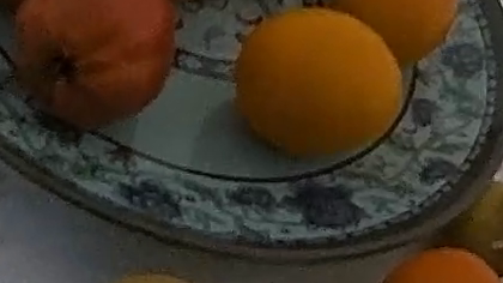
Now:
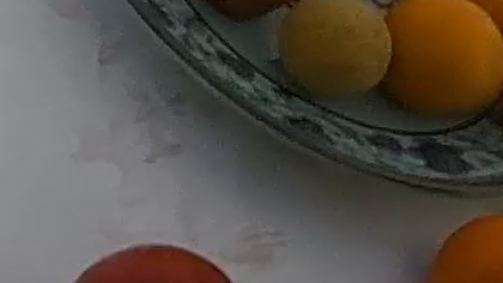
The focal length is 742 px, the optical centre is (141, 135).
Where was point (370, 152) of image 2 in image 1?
[232, 217]
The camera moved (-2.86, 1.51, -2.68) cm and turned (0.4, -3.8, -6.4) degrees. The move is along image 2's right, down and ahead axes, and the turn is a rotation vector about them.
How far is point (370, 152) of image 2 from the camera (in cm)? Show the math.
Same point in image 1: (232, 217)
Lens distortion: too large to triangulate
Depth by eye ≈ 16.9 cm
